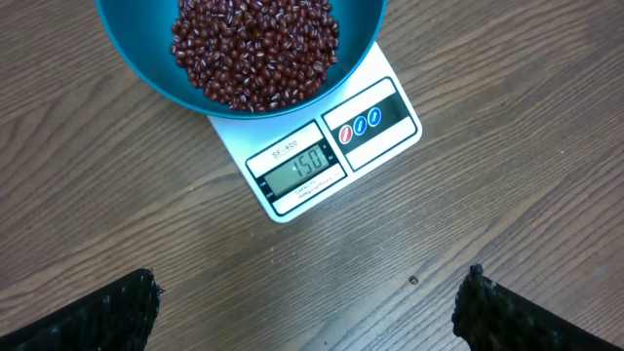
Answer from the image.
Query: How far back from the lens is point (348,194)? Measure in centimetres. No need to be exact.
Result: Its depth is about 29 centimetres.
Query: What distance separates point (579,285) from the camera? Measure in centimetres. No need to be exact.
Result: Roughly 30 centimetres.
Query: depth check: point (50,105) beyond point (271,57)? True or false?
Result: true
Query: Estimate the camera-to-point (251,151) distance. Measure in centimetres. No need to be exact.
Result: Close to 26 centimetres.
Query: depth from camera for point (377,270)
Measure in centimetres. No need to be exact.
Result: Somewhere near 29 centimetres.
